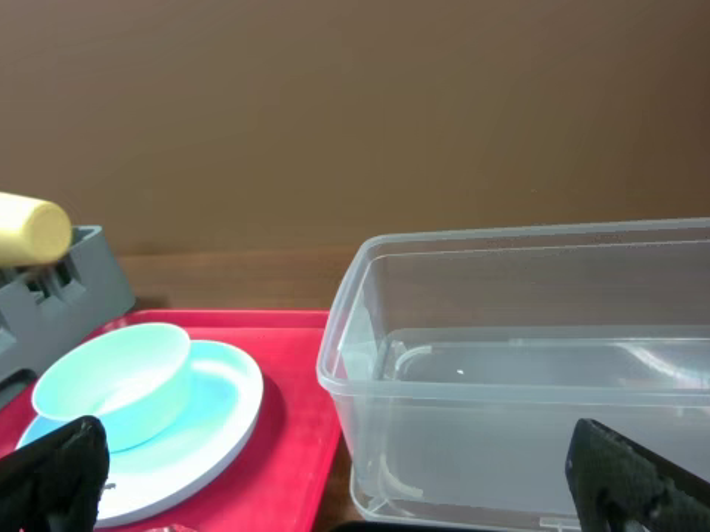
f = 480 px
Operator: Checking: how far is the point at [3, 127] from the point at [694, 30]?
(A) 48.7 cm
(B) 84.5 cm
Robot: B
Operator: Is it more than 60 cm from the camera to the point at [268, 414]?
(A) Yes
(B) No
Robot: B
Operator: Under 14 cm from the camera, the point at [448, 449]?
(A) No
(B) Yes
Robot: A
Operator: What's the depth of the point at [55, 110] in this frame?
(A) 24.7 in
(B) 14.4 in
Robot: A
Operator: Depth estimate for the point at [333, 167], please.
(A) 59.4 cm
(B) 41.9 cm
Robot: A
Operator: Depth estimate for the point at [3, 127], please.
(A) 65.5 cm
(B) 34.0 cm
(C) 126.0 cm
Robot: A
